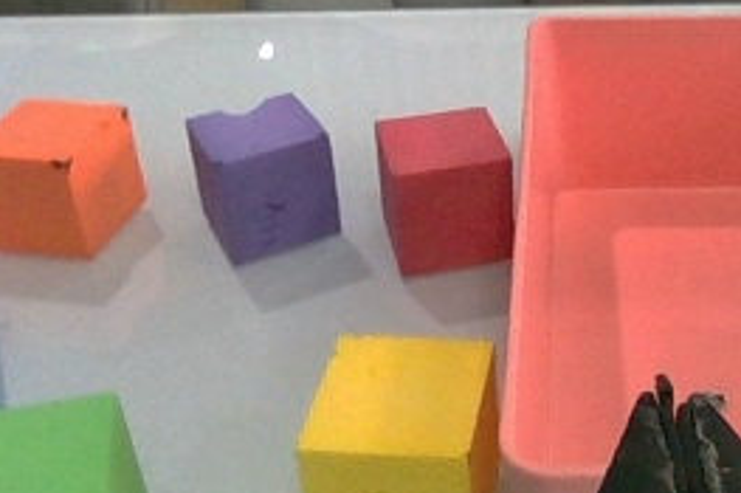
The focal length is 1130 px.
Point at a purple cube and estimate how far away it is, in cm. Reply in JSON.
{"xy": [266, 178], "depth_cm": 56.1}
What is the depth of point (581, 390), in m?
0.489
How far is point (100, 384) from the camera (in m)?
0.503
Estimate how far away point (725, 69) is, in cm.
59.7
